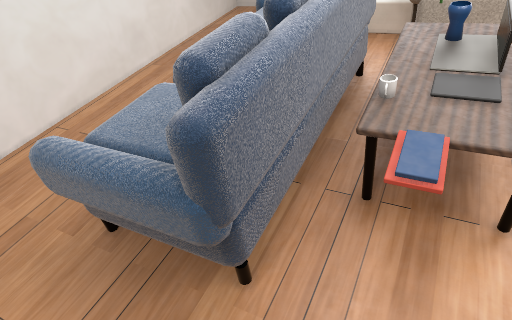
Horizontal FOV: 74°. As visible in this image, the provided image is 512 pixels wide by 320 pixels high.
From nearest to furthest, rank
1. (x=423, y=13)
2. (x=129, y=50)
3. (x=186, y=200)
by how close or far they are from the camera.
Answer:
(x=186, y=200) < (x=423, y=13) < (x=129, y=50)

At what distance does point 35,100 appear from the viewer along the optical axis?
264.1cm

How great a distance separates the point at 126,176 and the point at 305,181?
102.2 cm

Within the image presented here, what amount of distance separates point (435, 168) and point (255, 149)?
0.595 meters

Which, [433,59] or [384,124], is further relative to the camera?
[433,59]

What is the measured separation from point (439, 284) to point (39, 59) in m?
2.965

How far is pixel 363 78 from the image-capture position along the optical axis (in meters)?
2.694

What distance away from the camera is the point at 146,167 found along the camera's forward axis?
3.729ft

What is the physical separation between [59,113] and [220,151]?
245.9 cm

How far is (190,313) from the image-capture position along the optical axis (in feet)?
4.515

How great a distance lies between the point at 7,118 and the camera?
2.490 metres

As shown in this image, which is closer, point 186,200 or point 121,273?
point 186,200

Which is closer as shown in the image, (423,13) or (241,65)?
(241,65)

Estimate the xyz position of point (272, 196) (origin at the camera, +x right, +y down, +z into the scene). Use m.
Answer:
(0.069, 0.152, 1.427)

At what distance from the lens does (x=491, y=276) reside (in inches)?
52.12

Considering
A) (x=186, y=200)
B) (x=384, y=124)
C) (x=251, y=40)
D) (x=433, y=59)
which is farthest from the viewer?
(x=433, y=59)

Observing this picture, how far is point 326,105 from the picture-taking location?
1890 mm

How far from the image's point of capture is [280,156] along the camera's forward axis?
144.7 centimetres

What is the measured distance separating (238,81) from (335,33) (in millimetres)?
883

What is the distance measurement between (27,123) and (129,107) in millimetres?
1521

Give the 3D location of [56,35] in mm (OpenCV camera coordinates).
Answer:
(-1568, -979, 2689)

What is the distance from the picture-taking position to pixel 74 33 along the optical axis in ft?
9.238

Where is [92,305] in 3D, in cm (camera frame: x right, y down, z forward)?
(-70.0, 62.3, 146.5)
